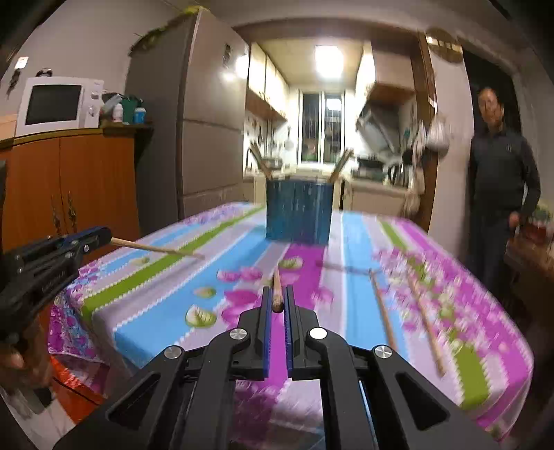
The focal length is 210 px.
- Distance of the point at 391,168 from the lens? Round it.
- 5 ft
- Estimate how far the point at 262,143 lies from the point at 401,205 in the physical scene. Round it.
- 8 ft
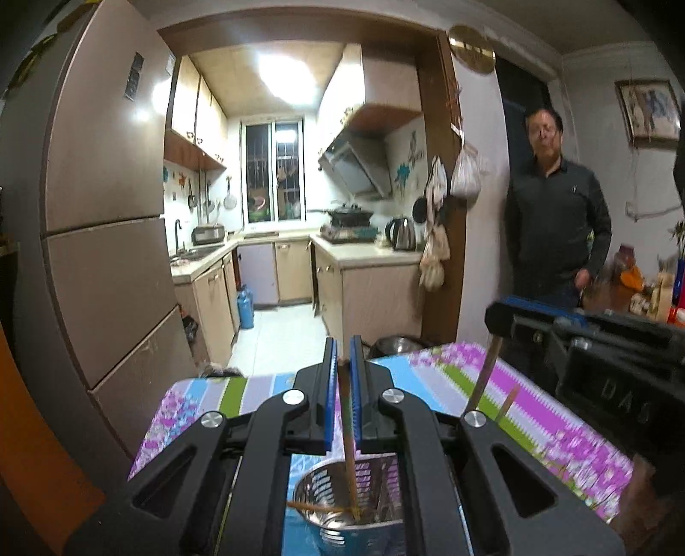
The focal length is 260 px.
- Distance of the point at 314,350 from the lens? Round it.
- 7 ft
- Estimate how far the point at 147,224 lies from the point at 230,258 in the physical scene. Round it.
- 5 ft
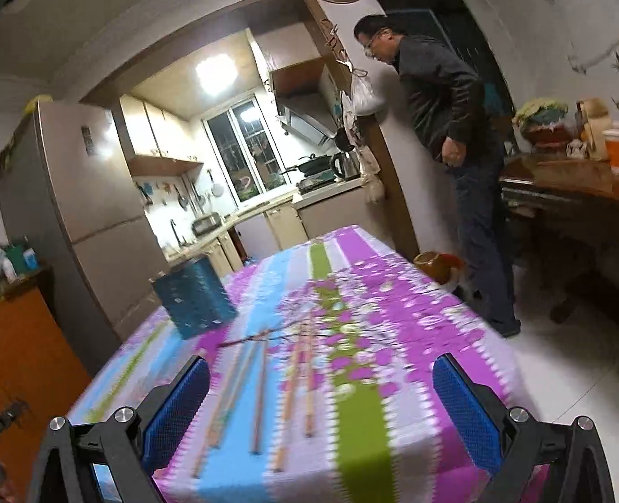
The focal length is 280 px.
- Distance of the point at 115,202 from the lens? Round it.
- 4 ft
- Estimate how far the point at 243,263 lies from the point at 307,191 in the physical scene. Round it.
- 4 ft
